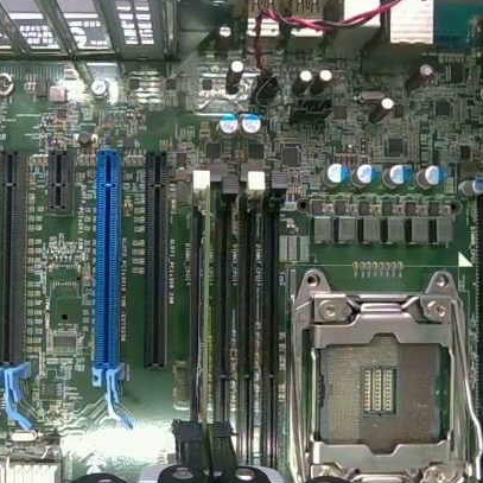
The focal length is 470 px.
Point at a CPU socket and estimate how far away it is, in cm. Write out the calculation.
Pixel: (380, 370)
Endpoints: (291, 388), (471, 392)
Apparent size = √((471 − 291)² + (392 − 388)²) = 180 px
True size ≈ 7.7 cm
Distance = focal length × true size / apparent size = 470 × 7.7 / 180 = 20.1 cm
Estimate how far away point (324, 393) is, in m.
0.199
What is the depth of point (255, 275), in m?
0.201
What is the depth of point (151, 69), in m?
0.205
